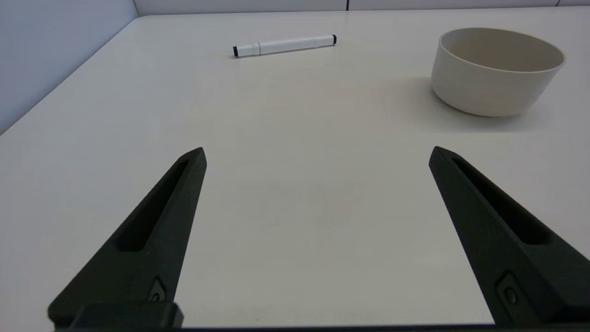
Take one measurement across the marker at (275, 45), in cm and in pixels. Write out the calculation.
Real size ≈ 15.2 cm
Edge pixels: (234, 51), (336, 38)
Apparent size = √((336 - 234)² + (51 - 38)²) = 103 px
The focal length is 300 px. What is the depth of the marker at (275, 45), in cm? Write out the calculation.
Distance = focal length · real size / apparent size = 300 · 15.2 / 103 = 44.3 cm
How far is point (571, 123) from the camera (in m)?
0.294
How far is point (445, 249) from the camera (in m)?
0.195
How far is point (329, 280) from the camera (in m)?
0.181
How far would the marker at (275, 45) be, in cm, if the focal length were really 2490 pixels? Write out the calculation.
Distance = focal length · real size / apparent size = 2490 · 15.2 / 103 = 367.5 cm
